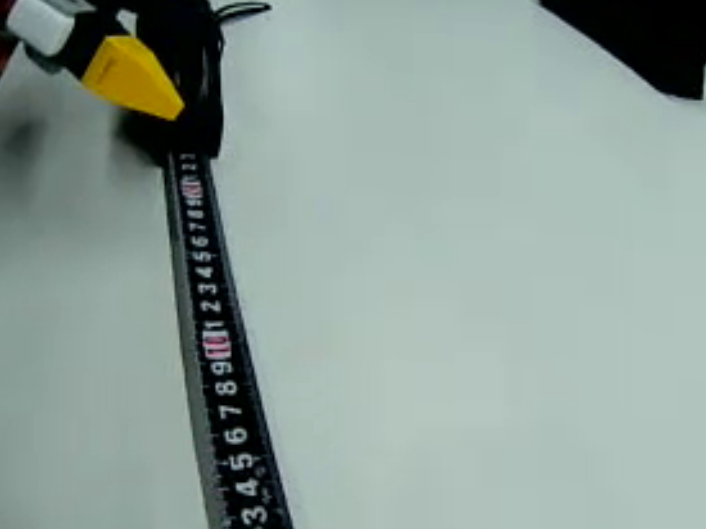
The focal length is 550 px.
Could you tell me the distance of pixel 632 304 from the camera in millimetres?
261

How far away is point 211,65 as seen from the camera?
27.2 centimetres

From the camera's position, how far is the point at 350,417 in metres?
0.20

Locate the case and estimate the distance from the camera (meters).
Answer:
[180,68], 0.265 meters

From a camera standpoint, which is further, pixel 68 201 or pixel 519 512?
pixel 68 201

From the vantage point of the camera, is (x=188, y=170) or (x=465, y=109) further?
(x=465, y=109)

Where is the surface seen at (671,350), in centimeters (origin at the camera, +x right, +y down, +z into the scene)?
(16.4, 3.8, 24.3)

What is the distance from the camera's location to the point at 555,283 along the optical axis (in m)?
0.26

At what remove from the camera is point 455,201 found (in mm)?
296

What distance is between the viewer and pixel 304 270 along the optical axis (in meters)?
0.25

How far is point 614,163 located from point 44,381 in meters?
0.37

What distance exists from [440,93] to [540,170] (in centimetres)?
9.8

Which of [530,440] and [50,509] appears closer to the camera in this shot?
[50,509]

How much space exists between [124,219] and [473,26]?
38.9 centimetres

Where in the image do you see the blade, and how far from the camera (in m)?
(224, 399), 0.184 m

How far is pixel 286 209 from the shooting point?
0.903 ft

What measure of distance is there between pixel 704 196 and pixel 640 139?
0.07 metres

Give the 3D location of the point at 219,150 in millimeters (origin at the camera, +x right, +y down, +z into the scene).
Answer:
(-74, -66, 296)

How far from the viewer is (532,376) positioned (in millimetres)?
222
